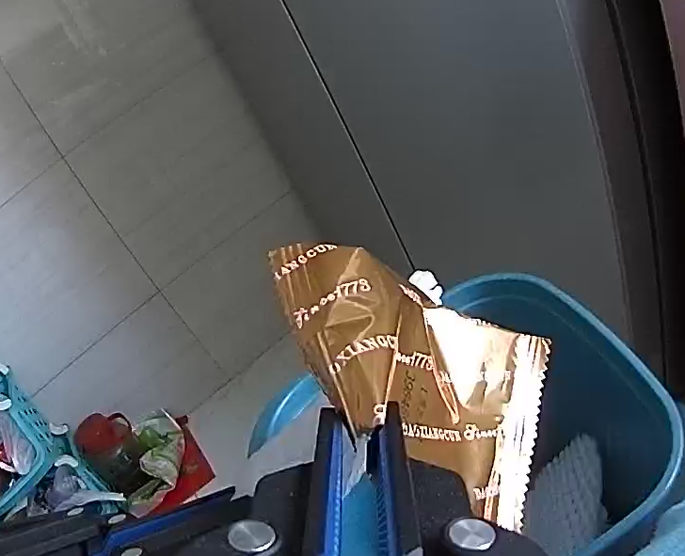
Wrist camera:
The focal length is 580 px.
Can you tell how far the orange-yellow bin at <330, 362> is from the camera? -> not found
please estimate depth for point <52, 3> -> 1000 millimetres
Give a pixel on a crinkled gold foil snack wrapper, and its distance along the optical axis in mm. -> <406, 367>, 128 millimetres
